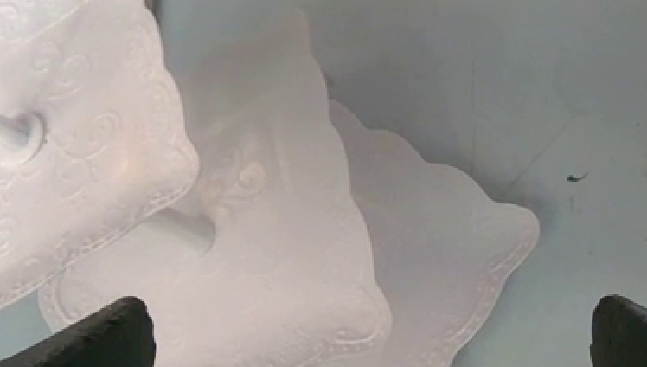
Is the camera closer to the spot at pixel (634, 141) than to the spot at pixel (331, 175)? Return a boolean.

False

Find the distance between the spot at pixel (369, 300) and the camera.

13.0 in

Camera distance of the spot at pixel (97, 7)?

12.0 in

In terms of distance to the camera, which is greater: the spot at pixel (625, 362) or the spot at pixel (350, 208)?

The spot at pixel (350, 208)

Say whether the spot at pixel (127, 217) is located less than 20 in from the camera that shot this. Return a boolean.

True

